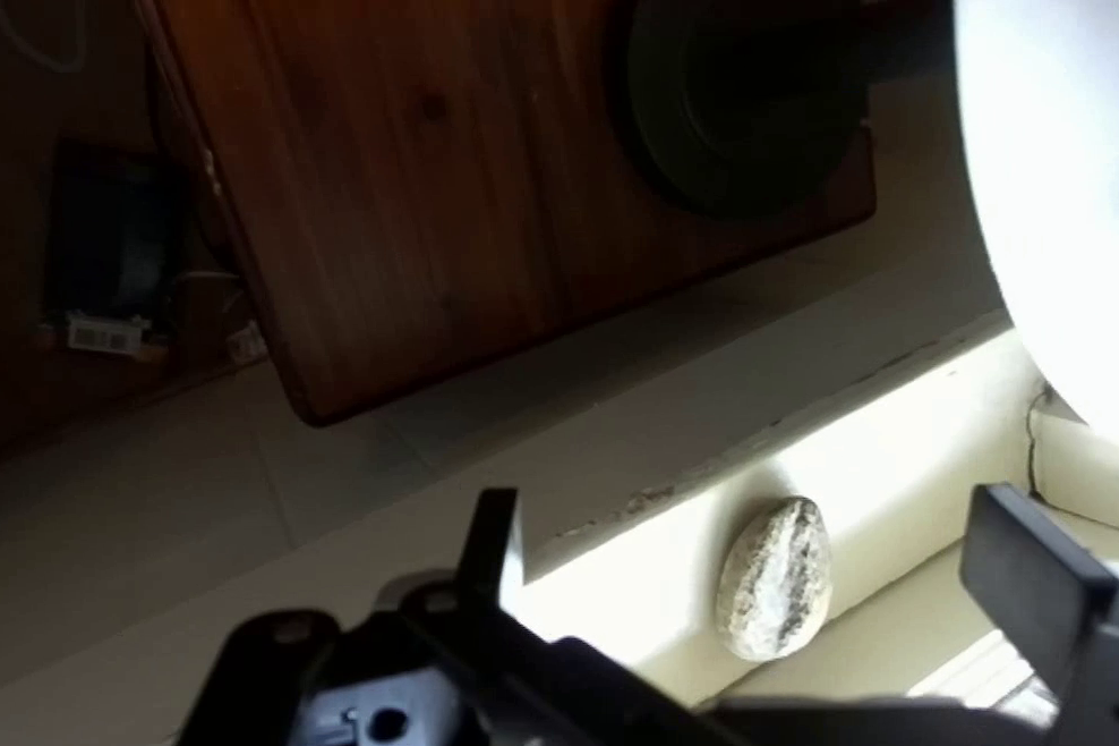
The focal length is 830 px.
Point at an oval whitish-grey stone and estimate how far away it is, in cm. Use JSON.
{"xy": [775, 579], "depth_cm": 27.2}
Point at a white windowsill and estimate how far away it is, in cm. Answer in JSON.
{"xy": [643, 590], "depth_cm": 28.1}
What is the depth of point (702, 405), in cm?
38.7
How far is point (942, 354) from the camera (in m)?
0.33
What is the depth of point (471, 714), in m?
0.11
